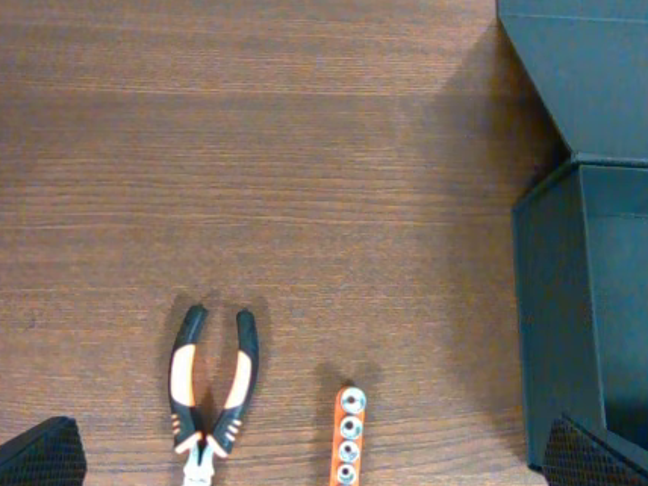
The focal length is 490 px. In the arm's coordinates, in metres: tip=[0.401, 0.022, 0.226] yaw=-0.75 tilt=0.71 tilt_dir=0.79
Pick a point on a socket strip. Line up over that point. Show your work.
Socket strip: at (352, 400)
Spot straight below the gripper: (305, 406)
Offset right in the picture ~ 0.028 m
Offset up in the picture ~ 0.005 m
Picture right, in the arm's axes = (cos(yaw), sin(yaw)) = (cos(-0.75), sin(-0.75)) = (0.732, -0.682)
Picture up, in the arm's axes = (-sin(yaw), cos(yaw)) = (0.682, 0.732)
Move = offset right * picture right + offset up * picture up = 0.028 * (0.732, -0.682) + 0.005 * (0.682, 0.732) = (0.024, -0.015) m
Goal = tip + move = (0.401, 0.022) + (0.024, -0.015) = (0.425, 0.007) m
Distance to move = sqrt(0.024**2 + (-0.015)**2) = 0.028 m
Lined up to begin with (within 0.02 m)? 0.028 >= 0.02, so no
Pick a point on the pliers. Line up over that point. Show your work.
Pliers: at (206, 445)
Spot straight below the gripper: (305, 406)
Offset right in the picture ~ -0.060 m
Offset up in the picture ~ -0.023 m
Picture right, in the arm's axes = (cos(yaw), sin(yaw)) = (cos(-0.75), sin(-0.75)) = (0.732, -0.682)
Picture up, in the arm's axes = (-sin(yaw), cos(yaw)) = (0.682, 0.732)
Move = offset right * picture right + offset up * picture up = -0.060 * (0.732, -0.682) + (-0.023) * (0.682, 0.732) = (-0.060, 0.024) m
Goal = tip + move = (0.401, 0.022) + (-0.060, 0.024) = (0.341, 0.046) m
Distance to move = sqrt((-0.060)**2 + 0.024**2) = 0.065 m
Lined up to begin with (within 0.02 m)? 0.065 >= 0.02, so no
